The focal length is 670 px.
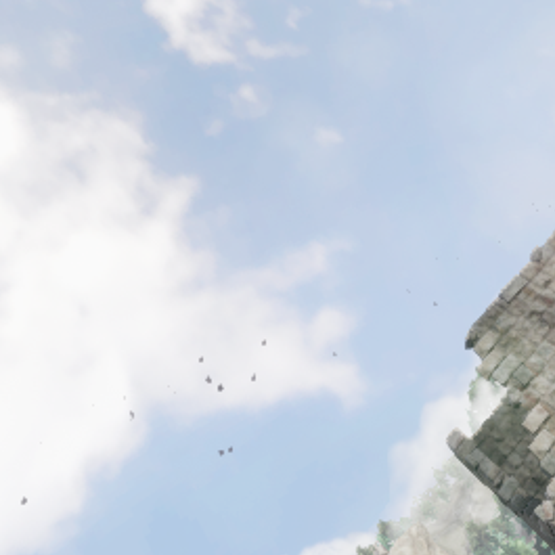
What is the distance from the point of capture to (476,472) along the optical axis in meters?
20.5

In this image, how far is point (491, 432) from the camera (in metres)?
21.4

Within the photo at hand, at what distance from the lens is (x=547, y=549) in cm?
6231

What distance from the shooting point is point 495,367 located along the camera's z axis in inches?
649

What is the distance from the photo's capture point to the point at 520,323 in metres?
16.7

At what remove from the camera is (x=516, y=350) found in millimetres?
16480

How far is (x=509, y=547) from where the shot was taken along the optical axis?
71076mm

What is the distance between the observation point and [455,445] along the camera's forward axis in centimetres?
2021
